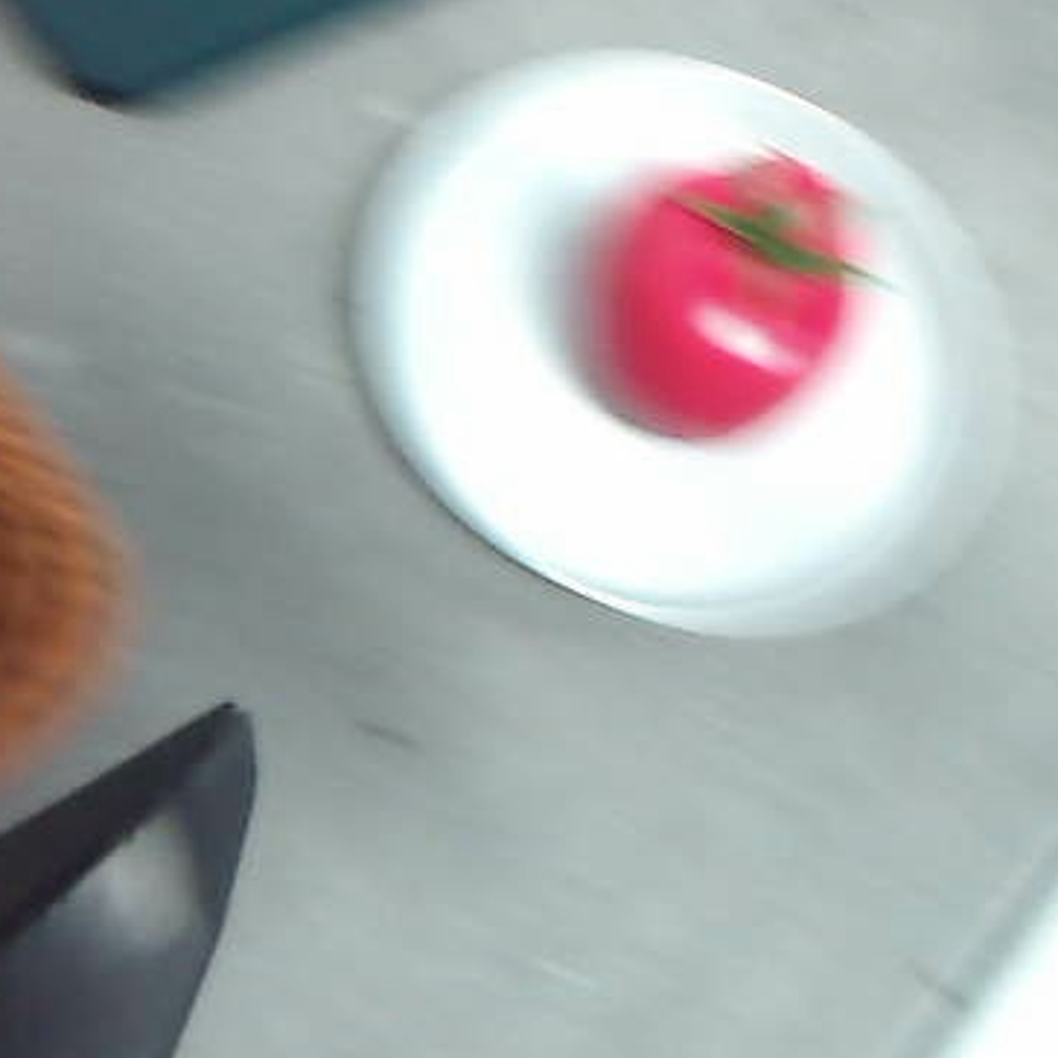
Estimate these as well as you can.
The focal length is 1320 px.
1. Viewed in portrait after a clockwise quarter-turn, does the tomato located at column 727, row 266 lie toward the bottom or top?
bottom
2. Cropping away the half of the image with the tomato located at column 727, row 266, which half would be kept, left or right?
left
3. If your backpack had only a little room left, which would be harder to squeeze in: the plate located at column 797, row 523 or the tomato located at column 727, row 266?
the plate
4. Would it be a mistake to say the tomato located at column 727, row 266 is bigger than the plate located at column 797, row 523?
yes
